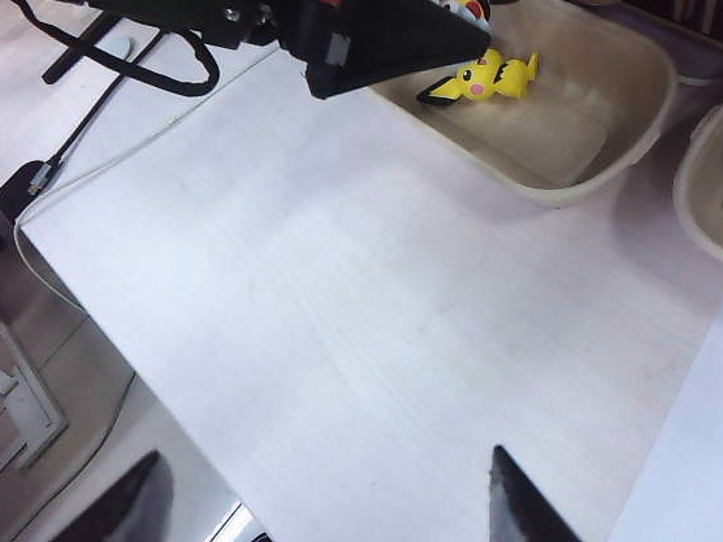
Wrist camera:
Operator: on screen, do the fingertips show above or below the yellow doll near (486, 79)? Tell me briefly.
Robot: The fingertips appear below the yellow doll near (486, 79) in the picture.
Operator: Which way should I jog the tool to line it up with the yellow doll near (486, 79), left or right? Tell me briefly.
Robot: Confirmed: right.
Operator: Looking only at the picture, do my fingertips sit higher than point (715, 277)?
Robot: No.
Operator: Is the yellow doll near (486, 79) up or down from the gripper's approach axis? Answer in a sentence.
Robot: It's down.
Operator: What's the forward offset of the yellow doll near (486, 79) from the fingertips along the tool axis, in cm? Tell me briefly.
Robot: Approximately 30.5 centimeters.
